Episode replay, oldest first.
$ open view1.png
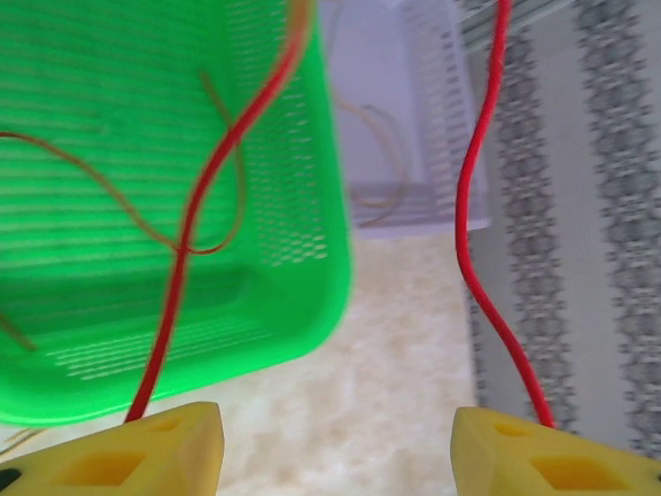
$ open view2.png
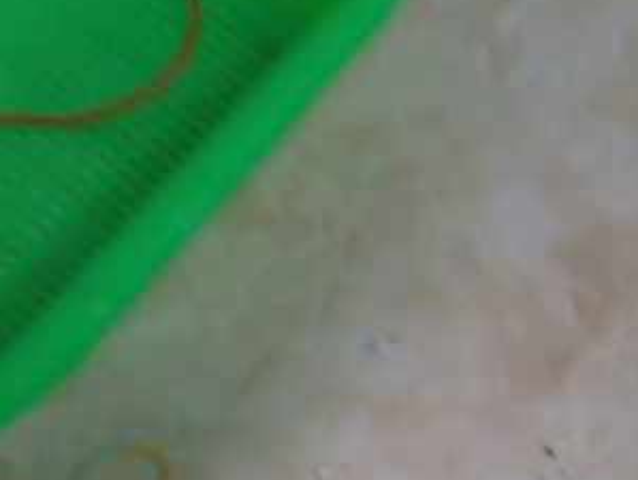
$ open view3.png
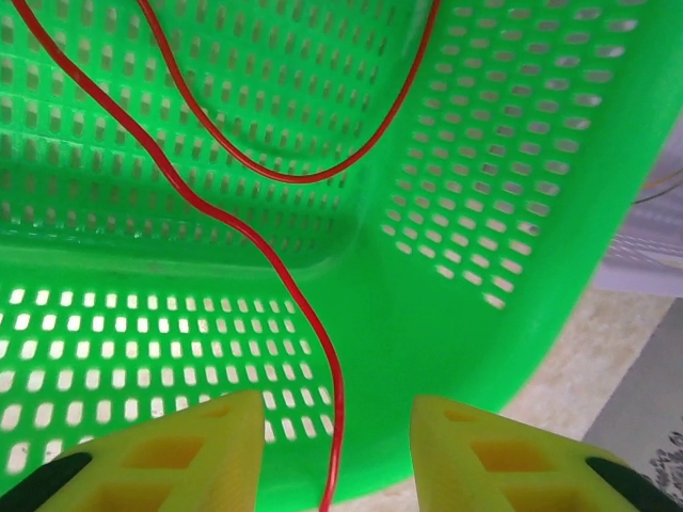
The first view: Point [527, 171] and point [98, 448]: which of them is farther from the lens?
point [527, 171]
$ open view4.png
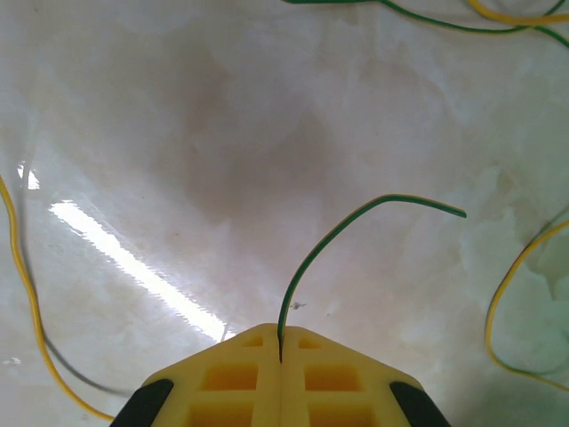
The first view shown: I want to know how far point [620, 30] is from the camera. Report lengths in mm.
approximately 592 millimetres
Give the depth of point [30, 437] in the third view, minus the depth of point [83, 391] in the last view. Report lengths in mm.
-30 millimetres
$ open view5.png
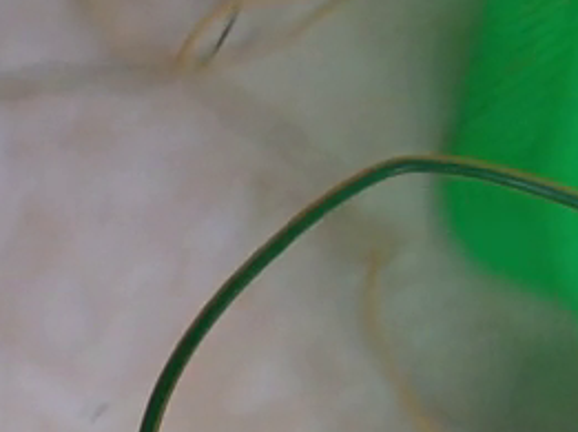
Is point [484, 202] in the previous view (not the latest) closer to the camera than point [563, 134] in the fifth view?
yes
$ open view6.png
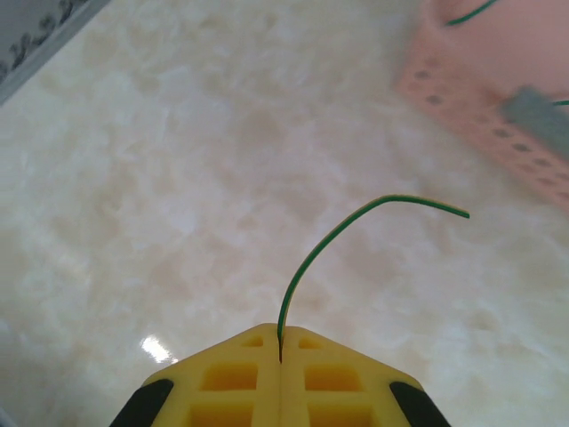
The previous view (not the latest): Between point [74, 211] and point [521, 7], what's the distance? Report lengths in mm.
approximately 197 millimetres
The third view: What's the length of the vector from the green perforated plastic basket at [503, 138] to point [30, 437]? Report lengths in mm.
approximately 174 millimetres
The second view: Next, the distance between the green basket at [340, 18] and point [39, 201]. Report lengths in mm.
approximately 154 millimetres
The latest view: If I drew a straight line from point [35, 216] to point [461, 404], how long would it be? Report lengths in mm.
approximately 323 millimetres
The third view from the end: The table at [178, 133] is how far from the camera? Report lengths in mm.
approximately 115 millimetres
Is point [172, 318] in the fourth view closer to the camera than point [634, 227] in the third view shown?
yes
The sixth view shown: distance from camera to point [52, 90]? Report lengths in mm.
approximately 266 millimetres
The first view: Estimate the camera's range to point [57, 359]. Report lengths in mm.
approximately 265 millimetres
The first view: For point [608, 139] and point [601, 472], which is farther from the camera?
point [608, 139]
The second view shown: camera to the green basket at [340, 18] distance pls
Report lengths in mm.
approximately 254 millimetres
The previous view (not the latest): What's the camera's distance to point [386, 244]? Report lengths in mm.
approximately 359 millimetres
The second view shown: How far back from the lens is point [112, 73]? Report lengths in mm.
approximately 360 millimetres
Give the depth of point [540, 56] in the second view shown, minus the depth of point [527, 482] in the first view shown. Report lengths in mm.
297 millimetres
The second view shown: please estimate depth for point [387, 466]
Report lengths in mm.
approximately 296 millimetres
